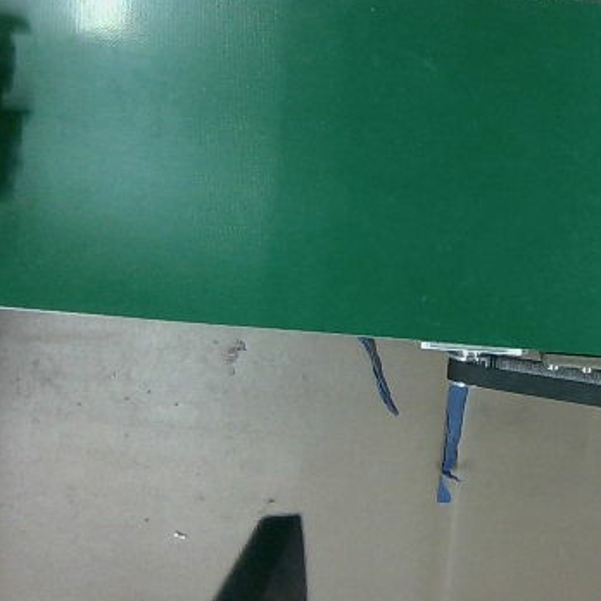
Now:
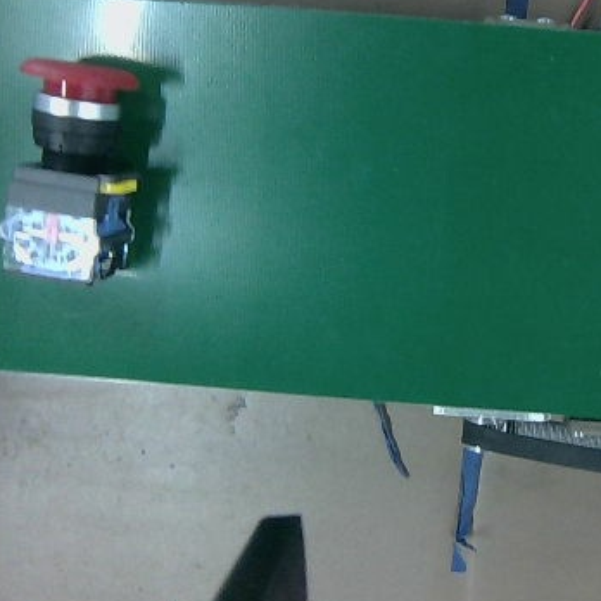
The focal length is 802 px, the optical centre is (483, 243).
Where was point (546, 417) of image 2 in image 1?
[523, 351]
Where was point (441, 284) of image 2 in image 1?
[428, 228]
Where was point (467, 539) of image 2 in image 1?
[452, 471]
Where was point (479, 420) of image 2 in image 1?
[462, 356]
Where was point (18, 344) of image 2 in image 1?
[37, 282]
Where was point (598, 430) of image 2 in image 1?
[571, 364]
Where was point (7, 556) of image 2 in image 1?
[21, 489]
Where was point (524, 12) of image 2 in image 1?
out of view
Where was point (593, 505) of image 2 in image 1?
[568, 441]
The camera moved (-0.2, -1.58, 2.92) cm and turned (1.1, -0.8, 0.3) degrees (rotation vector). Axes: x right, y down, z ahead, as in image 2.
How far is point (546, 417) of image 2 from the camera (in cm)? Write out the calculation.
In image 1: (523, 351)
Lens distortion: small
With the camera's turn undone = (523, 351) rotated by (-1.1, 0.8, -0.3) degrees = (535, 367)
Shift in y = 367 - 417 = -50 px
Pixels from centre = 367 - 243 = 124 px
Depth = (focal length * move down - pixels from centre * move ahead) / shift = (802 * (-1.58) - 124 * 2.92) / (-50) = (-1267.16 - 362.08) / (-50) = -1629.24 / (-50) = 32.6 cm
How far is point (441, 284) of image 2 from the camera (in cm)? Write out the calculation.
In image 1: (428, 228)
Lens distortion: small
With the camera's turn undone = (428, 228) rotated by (-1.1, 0.8, -0.3) degrees = (439, 244)
Shift in y = 244 - 284 = -40 px
Pixels from centre = 244 - 243 = 1 px
Depth = (focal length * move down - pixels from centre * move ahead) / shift = (802 * (-1.58) - 1 * 2.92) / (-40) = (-1267.16 - 2.92) / (-40) = -1270.08 / (-40) = 31.8 cm
